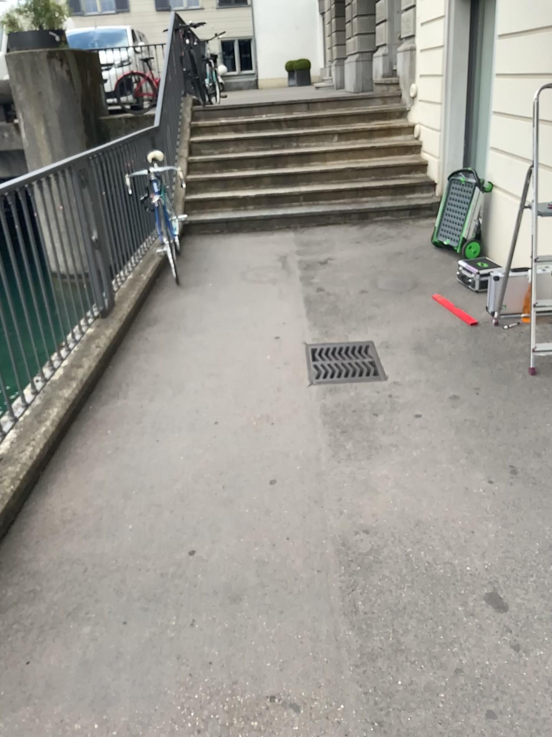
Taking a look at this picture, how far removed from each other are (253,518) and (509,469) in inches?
41.8

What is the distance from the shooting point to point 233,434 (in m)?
2.93

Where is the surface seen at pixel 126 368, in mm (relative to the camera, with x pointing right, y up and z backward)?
(-886, -48, -3693)

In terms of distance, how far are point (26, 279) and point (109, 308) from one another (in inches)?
43.8

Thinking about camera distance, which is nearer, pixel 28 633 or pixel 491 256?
pixel 28 633

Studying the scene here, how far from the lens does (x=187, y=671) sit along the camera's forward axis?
174 cm

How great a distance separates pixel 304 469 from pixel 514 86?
3.30m

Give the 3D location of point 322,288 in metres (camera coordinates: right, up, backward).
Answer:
(0.37, 0.57, -4.86)

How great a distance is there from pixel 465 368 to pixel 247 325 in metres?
1.52

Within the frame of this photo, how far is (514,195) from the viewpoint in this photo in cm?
453

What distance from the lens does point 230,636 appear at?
1841mm

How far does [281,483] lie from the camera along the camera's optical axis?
2.55 meters

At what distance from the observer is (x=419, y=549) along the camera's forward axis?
2.14 m

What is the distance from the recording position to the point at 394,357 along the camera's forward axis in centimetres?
366

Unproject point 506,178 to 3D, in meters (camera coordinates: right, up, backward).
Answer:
(1.74, 1.36, -4.64)

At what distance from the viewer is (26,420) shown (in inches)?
110

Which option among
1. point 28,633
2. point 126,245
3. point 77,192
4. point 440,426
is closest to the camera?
point 28,633

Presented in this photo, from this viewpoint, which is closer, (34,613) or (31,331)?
(34,613)

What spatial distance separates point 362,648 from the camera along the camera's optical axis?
178 cm

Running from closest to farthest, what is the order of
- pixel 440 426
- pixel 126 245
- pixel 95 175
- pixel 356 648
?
pixel 356 648, pixel 440 426, pixel 95 175, pixel 126 245

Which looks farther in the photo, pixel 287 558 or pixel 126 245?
pixel 126 245

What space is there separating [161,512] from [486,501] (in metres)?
1.25

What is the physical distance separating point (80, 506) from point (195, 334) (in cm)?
186
